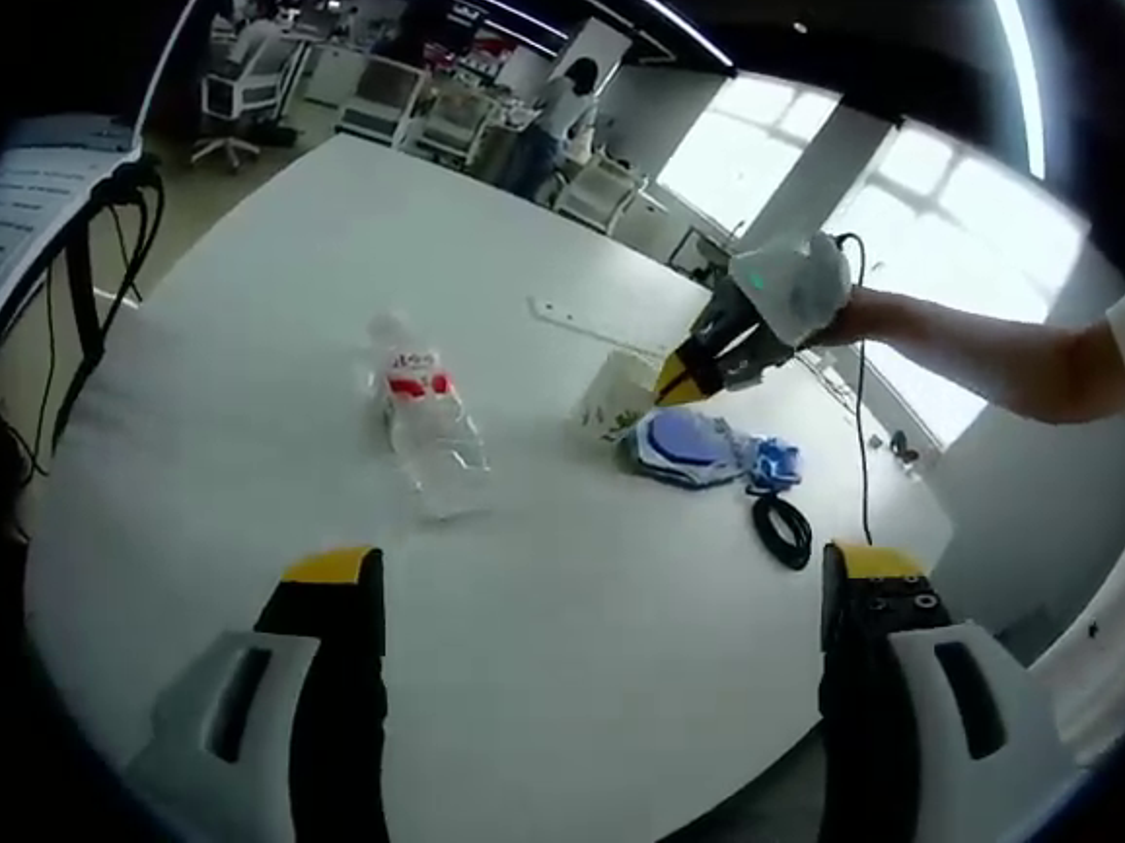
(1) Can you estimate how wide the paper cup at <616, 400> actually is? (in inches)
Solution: 2.2
